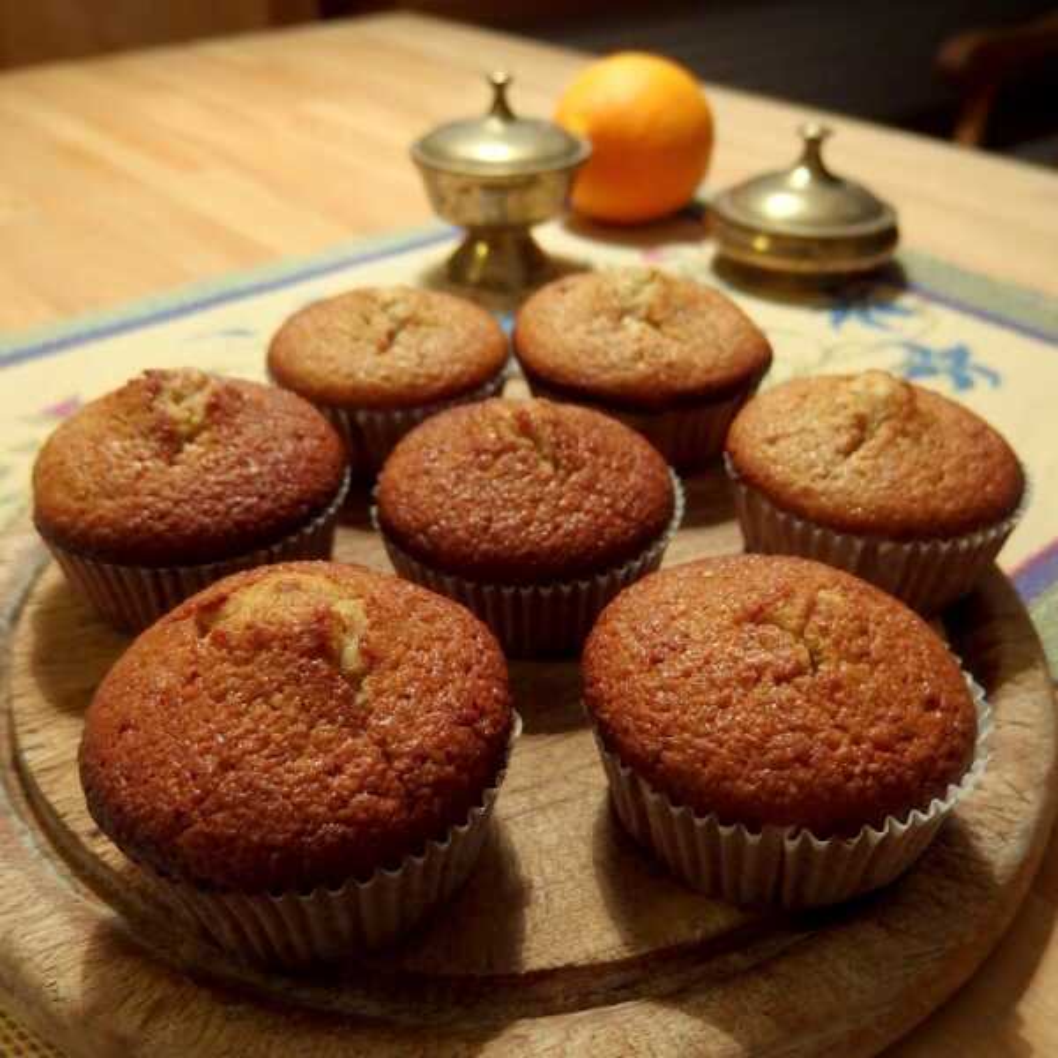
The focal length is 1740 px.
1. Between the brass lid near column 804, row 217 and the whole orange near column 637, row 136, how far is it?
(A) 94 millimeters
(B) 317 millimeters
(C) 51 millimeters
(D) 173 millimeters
(A)
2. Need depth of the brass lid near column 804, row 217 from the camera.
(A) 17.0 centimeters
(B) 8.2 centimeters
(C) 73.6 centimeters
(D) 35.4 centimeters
(C)
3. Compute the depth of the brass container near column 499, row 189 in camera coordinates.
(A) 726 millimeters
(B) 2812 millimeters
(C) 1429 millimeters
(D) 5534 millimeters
(A)
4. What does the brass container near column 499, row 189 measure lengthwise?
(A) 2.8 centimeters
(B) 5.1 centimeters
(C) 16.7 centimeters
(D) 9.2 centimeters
(D)
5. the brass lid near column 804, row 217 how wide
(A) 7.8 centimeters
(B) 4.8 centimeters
(A)
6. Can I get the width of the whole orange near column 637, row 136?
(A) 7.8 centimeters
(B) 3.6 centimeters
(A)
